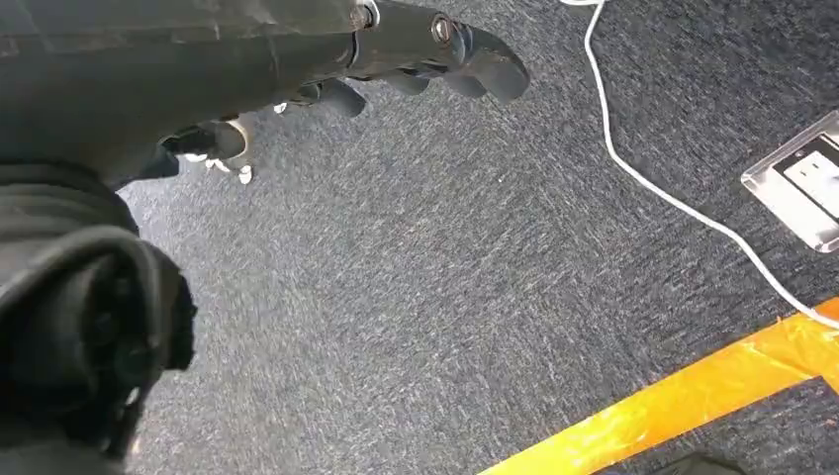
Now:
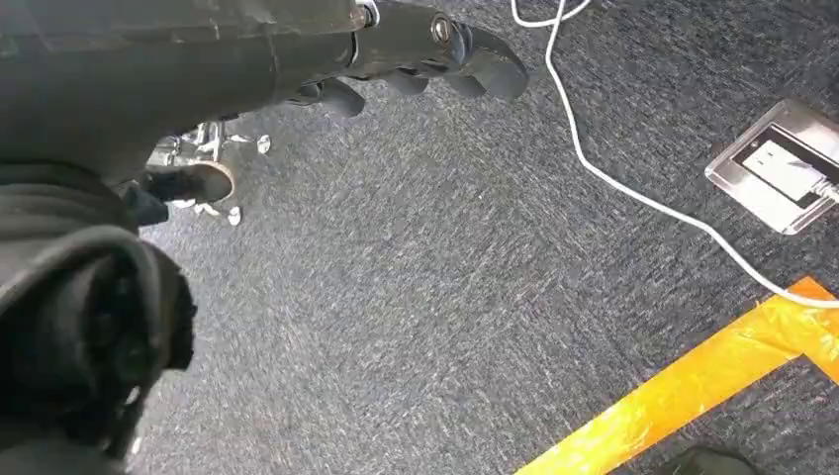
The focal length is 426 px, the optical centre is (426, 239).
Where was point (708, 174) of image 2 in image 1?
[745, 180]
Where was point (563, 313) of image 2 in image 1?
[573, 307]
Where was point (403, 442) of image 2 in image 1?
[397, 417]
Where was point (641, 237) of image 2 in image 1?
[664, 238]
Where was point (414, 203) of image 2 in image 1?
[430, 180]
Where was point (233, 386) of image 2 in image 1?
[233, 343]
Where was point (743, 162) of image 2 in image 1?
[784, 172]
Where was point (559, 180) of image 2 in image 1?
[584, 171]
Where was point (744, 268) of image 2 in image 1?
[769, 282]
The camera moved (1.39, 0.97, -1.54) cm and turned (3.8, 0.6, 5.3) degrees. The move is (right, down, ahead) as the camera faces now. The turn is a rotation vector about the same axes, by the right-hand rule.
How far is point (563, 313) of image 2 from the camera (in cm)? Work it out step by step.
Same point in image 1: (573, 307)
Lens distortion: small
With the camera's turn undone = (573, 307) rotated by (-3.8, -0.6, -5.3) degrees = (577, 322)
Shift in x = 577 − 563 = 14 px
Pixels from centre = 577 − 426 = 151 px
Depth = (focal length × move right − pixels from centre × move ahead) / shift = (426 × 1.39 − 151 × (-1.54)) / 14 = (592.14 − (-232.54)) / 14 = 824.68 / 14 = 58.9 cm
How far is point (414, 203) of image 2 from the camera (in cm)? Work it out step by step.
Same point in image 1: (430, 180)
Lens distortion: small
With the camera's turn undone = (430, 180) rotated by (-3.8, -0.6, -5.3) degrees = (421, 209)
Shift in x = 421 − 414 = 7 px, too small to triangulate
Depth by eye ≈ 75.8 cm
